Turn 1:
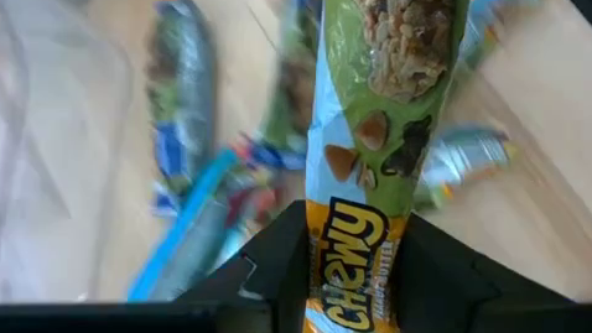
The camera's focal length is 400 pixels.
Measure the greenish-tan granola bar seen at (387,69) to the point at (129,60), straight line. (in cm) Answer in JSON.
{"result_cm": 23.2}

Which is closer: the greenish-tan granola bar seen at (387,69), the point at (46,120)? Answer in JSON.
{"result": "greenish-tan granola bar seen at (387,69)"}

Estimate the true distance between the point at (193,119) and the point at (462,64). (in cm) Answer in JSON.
{"result_cm": 15.1}

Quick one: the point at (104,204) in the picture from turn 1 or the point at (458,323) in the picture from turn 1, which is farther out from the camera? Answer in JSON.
{"result": "point at (104,204) in the picture from turn 1"}

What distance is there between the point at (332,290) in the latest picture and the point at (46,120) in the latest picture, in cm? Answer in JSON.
{"result_cm": 25.2}

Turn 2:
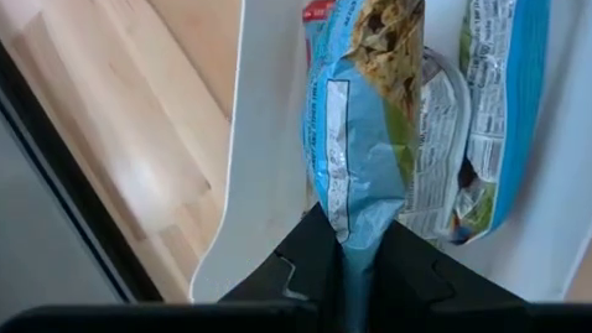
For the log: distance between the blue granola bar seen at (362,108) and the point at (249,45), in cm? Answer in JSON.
{"result_cm": 11.0}

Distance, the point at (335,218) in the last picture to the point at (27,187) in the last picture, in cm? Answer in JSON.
{"result_cm": 33.5}

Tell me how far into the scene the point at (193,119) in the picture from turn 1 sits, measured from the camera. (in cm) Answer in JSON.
{"result_cm": 22.9}

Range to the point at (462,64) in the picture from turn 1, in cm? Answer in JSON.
{"result_cm": 20.7}

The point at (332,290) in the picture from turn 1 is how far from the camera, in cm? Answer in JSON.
{"result_cm": 9.1}

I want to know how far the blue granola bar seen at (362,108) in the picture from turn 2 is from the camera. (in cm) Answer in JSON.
{"result_cm": 7.4}

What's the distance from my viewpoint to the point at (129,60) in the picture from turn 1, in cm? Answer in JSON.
{"result_cm": 25.9}

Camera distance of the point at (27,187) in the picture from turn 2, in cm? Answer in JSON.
{"result_cm": 32.8}

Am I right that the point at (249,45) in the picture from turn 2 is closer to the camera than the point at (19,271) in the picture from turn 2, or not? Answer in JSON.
{"result": true}

